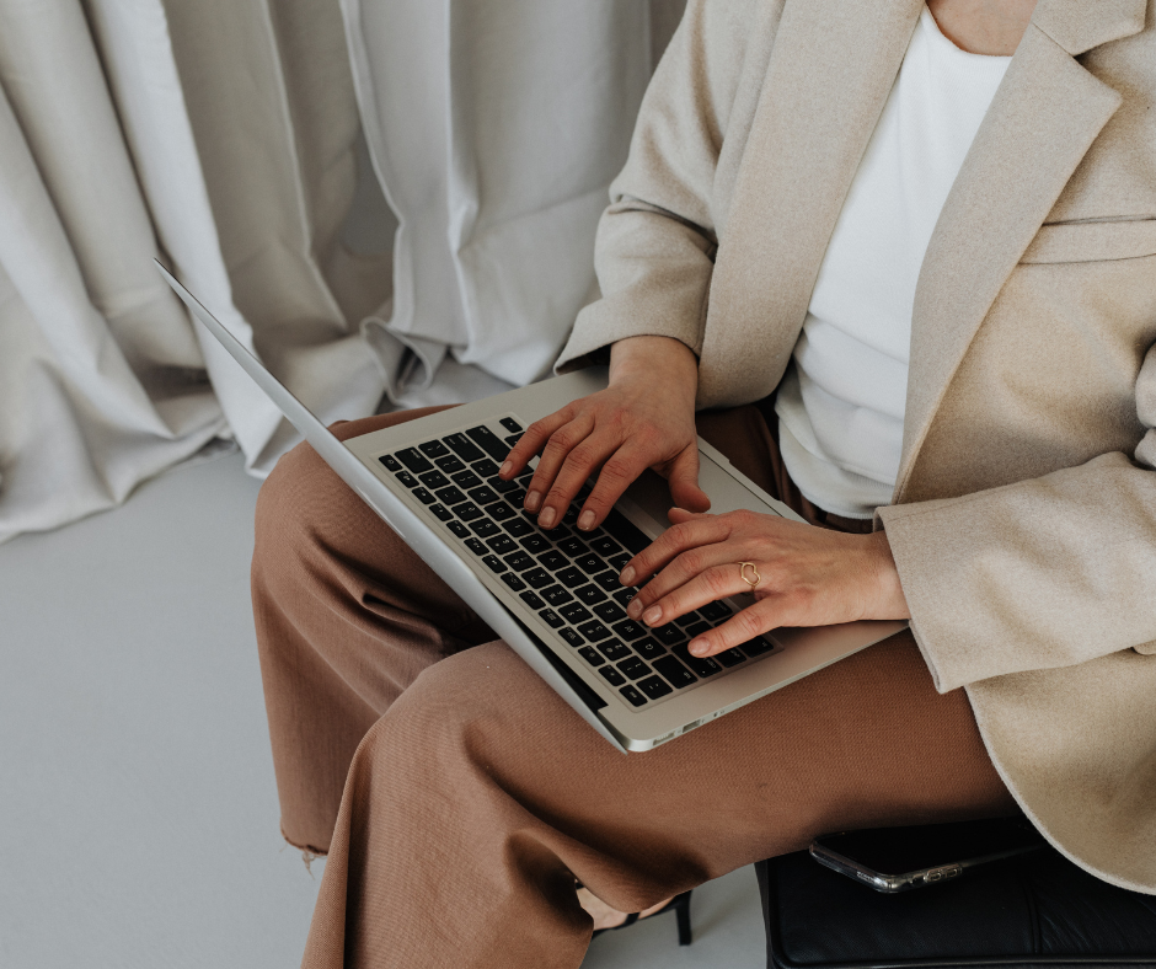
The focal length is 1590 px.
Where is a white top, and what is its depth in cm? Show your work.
Position in the image: (878, 280)
Opposite edges: (819, 506), (945, 37)
Size in pixels = sqrt((945 - 819)^2 + (506 - 37)^2) = 486 px
True size: about 33.6 cm
Depth = focal length * true size / size in pixels = 1590 * 33.6 / 486 = 109.9 cm
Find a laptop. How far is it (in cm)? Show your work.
Position in the image: (562, 563)
Opposite edges: (162, 274), (765, 692)
Size in pixels = sqrt((765 - 162)^2 + (692 - 274)^2) = 734 px
True size: about 45.2 cm
Depth = focal length * true size / size in pixels = 1590 * 45.2 / 734 = 97.9 cm
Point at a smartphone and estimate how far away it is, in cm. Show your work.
Position in the image: (924, 850)
Opposite edges: (815, 860), (1042, 838)
Size in pixels = sqrt((1042 - 815)^2 + (860 - 838)^2) = 228 px
True size: about 13.7 cm
Depth = focal length * true size / size in pixels = 1590 * 13.7 / 228 = 95.5 cm
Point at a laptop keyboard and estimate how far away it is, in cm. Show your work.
Position in the image: (562, 565)
Opposite edges: (415, 446), (702, 679)
Size in pixels = sqrt((702 - 415)^2 + (679 - 446)^2) = 370 px
True size: about 23.5 cm
Depth = focal length * true size / size in pixels = 1590 * 23.5 / 370 = 101.0 cm
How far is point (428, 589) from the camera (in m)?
1.11
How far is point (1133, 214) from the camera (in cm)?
93.9
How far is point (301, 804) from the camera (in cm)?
120.6
